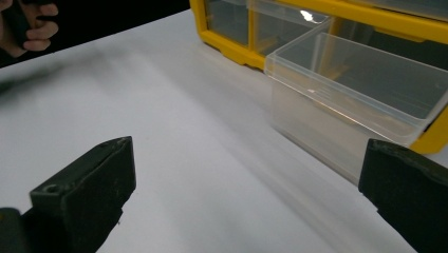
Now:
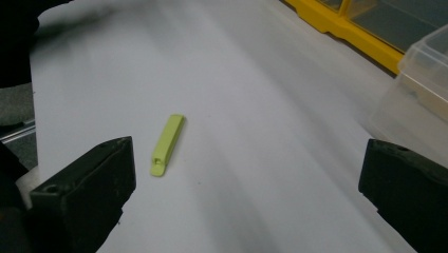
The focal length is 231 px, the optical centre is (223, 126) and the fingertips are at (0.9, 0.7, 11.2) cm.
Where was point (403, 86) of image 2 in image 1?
[276, 87]
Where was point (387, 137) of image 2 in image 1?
[289, 132]
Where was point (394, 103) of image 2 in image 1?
[280, 102]
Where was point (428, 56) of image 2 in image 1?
[281, 63]
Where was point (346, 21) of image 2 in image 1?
[255, 54]
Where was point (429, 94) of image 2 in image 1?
[291, 89]
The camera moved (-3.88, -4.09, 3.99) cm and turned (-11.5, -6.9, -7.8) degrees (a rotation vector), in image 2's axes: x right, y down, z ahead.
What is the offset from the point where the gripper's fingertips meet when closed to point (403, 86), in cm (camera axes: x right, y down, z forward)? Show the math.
Same point in image 1: (276, 87)
Lens distortion: small
Without the rotation = (276, 87) rotated by (11.5, 6.9, 7.8) degrees = (319, 45)
Disparity in x = 319 - 403 = -84 px
Pixels from centre = 319 - 223 = 96 px
Depth = (focal length · move right - pixels from centre · move ahead) / disparity = (231 · (-3.88) - 96 · 3.99) / (-84) = (-896.28 - 383.04) / (-84) = -1279.32 / (-84) = 15.2 cm
Right of the camera ≈ 12.0 cm
Down from the camera ≈ -2.6 cm
Offset = (right, down, depth) - fingertips = (12.0, -2.6, 15.2) - (0.9, 0.7, 11.2) = (11.1, -3.3, 4.0) cm
Would closing now pinch that exact spot? no
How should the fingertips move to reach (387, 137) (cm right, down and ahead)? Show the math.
Same point in image 1: (289, 132)
Lens distortion: small
Without the rotation = (289, 132) rotated by (11.5, 6.9, 7.8) degrees = (323, 96)
Disparity in x = 323 - 387 = -64 px
Pixels from centre = 323 - 223 = 100 px
Depth = (focal length · move right - pixels from centre · move ahead) / disparity = (231 · (-3.88) - 100 · 3.99) / (-64) = (-896.28 - 399) / (-64) = -1295.28 / (-64) = 20.2 cm
Right of the camera ≈ 14.5 cm
Down from the camera ≈ 1.0 cm
Offset = (right, down, depth) - fingertips = (14.5, 1.0, 20.2) - (0.9, 0.7, 11.2) = (13.6, 0.3, 9.0) cm
Would closing now pinch that exact spot? no
